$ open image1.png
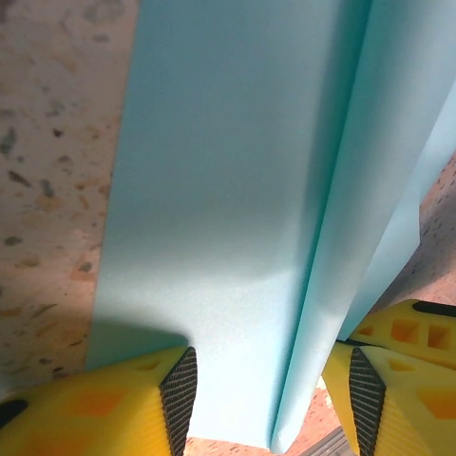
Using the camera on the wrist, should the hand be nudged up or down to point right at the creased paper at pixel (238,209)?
up

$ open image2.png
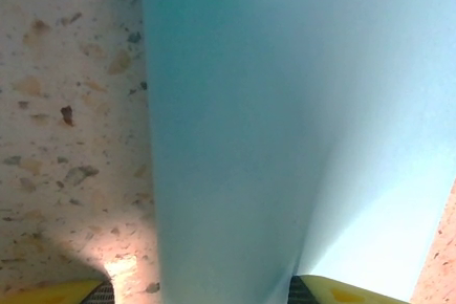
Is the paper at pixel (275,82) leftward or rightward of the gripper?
right

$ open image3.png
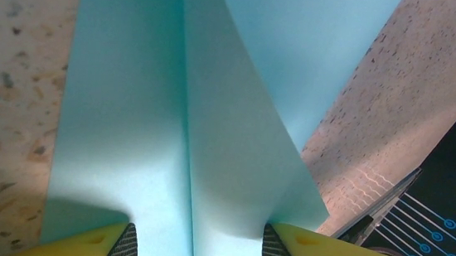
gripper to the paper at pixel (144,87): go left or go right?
left

